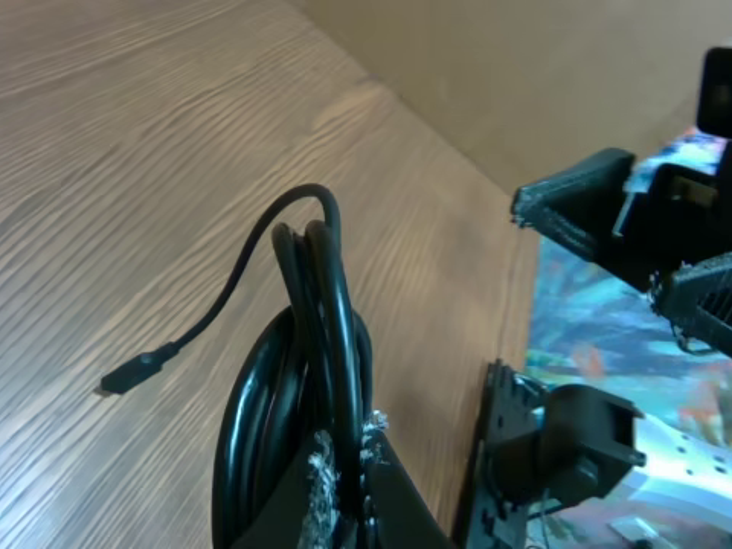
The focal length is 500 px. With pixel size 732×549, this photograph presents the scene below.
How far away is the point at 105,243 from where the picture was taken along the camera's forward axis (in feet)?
1.401

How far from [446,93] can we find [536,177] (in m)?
0.218

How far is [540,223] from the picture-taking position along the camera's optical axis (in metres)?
0.275

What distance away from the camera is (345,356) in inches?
3.68

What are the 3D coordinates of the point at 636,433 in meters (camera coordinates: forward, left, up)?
(0.417, -0.227, -0.134)

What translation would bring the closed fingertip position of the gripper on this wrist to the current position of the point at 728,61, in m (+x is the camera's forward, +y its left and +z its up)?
(0.133, -0.169, 0.131)

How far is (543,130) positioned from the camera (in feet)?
2.734

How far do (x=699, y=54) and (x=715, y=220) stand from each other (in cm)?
60.8

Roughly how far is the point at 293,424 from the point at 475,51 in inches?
32.10

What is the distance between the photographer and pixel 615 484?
40.5 cm

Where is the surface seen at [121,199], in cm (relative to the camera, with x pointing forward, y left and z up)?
(45.9, 23.0, 7.1)

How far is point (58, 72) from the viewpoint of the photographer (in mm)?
491

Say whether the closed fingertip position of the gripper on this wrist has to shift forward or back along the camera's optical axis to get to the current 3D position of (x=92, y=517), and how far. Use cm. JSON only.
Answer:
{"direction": "forward", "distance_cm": 22.7}

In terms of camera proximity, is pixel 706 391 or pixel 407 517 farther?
pixel 706 391

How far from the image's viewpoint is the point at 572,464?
0.404 m

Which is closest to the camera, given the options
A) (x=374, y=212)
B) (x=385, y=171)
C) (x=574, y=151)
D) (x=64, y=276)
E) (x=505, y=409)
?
(x=64, y=276)

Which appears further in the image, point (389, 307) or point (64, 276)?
point (389, 307)

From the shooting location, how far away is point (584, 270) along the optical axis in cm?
99.5

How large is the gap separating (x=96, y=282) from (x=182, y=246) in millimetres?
88

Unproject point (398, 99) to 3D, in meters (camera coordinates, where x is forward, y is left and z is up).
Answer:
(0.874, -0.057, 0.308)

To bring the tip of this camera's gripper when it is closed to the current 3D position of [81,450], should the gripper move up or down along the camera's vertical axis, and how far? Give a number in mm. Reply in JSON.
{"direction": "down", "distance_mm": 89}

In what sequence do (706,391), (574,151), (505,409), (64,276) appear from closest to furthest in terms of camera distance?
(64,276) < (505,409) < (574,151) < (706,391)

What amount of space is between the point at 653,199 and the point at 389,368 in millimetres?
324

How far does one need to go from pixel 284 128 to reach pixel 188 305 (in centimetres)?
30.7

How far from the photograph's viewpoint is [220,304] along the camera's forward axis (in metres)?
0.458

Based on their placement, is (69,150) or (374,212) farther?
(374,212)

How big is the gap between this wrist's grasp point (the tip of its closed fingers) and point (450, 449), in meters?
0.469
